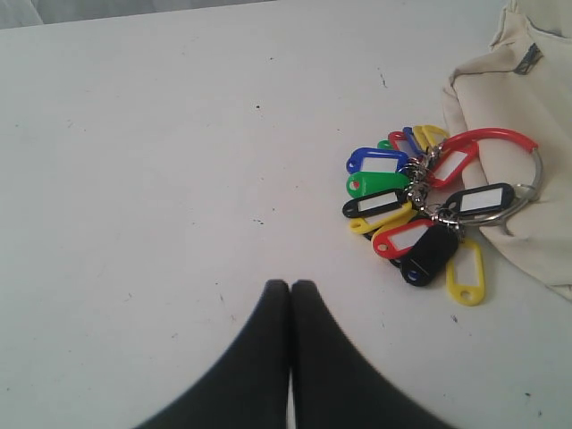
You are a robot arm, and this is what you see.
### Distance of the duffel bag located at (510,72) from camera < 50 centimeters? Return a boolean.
true

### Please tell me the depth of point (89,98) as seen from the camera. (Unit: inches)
18.8

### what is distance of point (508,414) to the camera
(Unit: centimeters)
21.2

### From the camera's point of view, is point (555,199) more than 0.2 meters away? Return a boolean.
true

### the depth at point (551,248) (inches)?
9.7

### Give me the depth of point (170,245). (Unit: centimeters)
31.1

